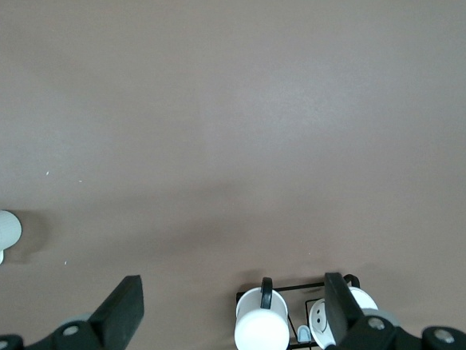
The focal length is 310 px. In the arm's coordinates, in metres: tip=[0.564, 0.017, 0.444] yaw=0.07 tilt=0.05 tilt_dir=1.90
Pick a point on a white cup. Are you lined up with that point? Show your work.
White cup: pixel (262, 335)
Where the gripper would land: (250, 180)
Offset right in the picture: about 0.020 m
Offset up in the picture: about -0.220 m
Picture right, in the arm's axes = (cos(yaw), sin(yaw)) = (cos(0.07), sin(0.07)) = (0.998, 0.070)
Picture up, in the arm's axes = (-sin(yaw), cos(yaw)) = (-0.070, 0.998)
Move = offset right * picture right + offset up * picture up = 0.020 * (0.998, 0.070) + (-0.220) * (-0.070, 0.998) = (0.035, -0.218) m
Goal = tip + move = (0.564, 0.017) + (0.035, -0.218) = (0.599, -0.201) m
Length of the move = sqrt(0.035^2 + (-0.218)^2) = 0.221 m
Lined up (within 0.02 m)? 0.221 >= 0.02, so no
